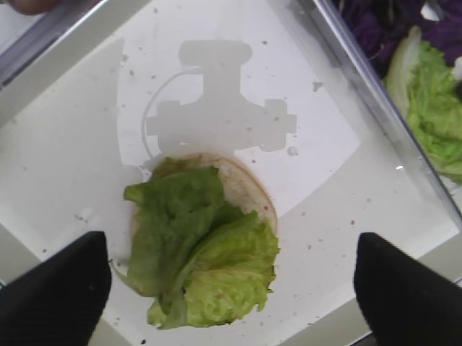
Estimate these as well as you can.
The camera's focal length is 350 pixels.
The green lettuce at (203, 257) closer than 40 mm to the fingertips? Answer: No.
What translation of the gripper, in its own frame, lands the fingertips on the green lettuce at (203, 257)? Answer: Left: 16 mm, down: 51 mm and forward: 69 mm.
